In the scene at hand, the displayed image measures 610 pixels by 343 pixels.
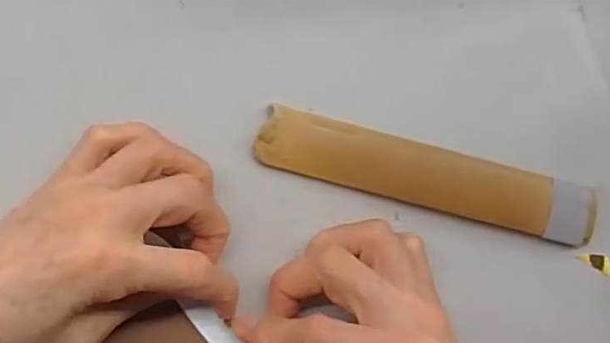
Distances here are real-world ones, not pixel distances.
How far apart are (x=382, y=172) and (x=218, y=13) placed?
11.6 cm

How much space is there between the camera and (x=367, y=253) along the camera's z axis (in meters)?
0.278

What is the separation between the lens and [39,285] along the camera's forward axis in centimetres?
22.1

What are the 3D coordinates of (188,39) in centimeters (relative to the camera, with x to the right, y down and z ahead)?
(-6.1, -6.8, 30.8)

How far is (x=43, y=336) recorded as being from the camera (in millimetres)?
226

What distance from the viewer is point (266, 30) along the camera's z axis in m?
0.317

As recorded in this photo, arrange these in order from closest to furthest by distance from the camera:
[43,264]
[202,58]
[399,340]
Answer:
[43,264], [399,340], [202,58]

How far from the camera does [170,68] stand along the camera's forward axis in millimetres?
306

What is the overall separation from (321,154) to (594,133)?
0.146 meters

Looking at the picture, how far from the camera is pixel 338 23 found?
323 mm

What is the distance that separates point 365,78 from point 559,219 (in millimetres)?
120

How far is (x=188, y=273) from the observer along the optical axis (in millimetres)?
245

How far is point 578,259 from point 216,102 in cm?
20.1

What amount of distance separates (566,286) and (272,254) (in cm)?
15.2

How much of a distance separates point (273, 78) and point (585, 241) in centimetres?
17.6

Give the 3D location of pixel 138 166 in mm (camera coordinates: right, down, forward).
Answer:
(-72, -2, 257)

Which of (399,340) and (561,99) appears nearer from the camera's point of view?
(399,340)

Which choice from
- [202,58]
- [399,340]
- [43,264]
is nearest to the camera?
[43,264]

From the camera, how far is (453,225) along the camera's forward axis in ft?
1.057

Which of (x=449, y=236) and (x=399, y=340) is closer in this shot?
(x=399, y=340)

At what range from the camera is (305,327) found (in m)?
0.262

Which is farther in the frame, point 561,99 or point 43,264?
point 561,99

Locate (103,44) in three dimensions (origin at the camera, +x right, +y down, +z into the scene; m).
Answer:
(-0.100, -0.062, 0.291)
